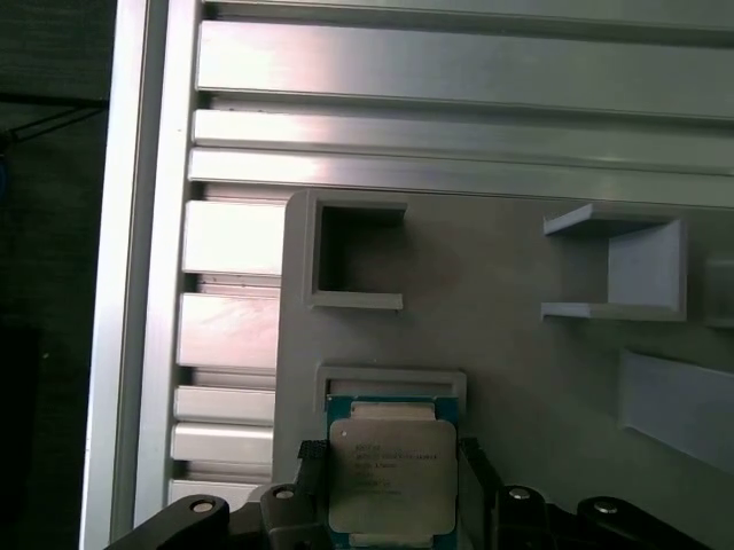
The 3D distance between the cpu @ (x=390, y=470) and point (x=517, y=375) comes to 0.07 m.
Relative to the camera, the cpu @ (x=390, y=470) sits at a depth of 0.15 m.
Between point (x=273, y=225) and point (x=702, y=444), the one that lies farther from the camera is point (x=273, y=225).
Going straight from point (x=255, y=125) to point (x=702, y=444) covers 0.20 m.
Between point (x=255, y=125) and point (x=467, y=441), the one that comes first in depth is point (x=467, y=441).
